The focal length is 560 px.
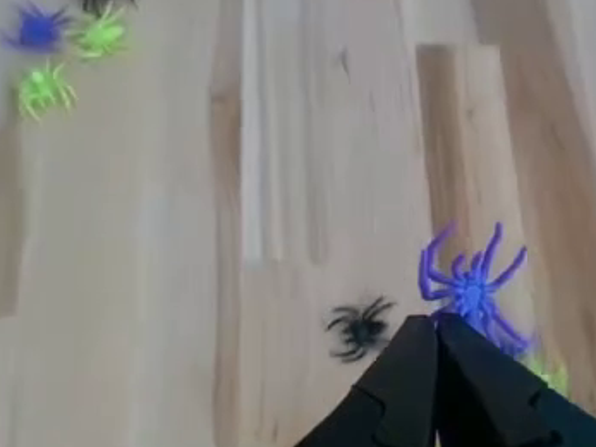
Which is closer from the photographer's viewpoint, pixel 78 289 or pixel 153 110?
pixel 78 289

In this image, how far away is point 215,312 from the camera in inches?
9.90

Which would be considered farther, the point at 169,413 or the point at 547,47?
the point at 547,47

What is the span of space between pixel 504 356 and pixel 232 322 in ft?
0.59

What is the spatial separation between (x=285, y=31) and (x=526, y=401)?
0.26 m

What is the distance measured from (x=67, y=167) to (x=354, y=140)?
134mm

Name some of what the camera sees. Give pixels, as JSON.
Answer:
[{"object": "purple spider", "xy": [471, 286]}]

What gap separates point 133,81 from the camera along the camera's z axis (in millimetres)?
290

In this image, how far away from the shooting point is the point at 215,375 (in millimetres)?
243

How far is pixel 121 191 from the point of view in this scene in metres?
0.27

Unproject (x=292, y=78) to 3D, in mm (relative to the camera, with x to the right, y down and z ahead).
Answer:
(-1, -73, 286)

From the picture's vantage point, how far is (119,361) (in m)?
0.25

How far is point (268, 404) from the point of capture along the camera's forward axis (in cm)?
23.7

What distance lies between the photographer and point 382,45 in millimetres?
289

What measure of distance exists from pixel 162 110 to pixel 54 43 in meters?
0.07

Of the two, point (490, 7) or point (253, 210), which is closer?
point (253, 210)

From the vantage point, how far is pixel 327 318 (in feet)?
0.81

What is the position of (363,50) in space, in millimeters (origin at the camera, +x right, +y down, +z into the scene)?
(35, -89, 289)
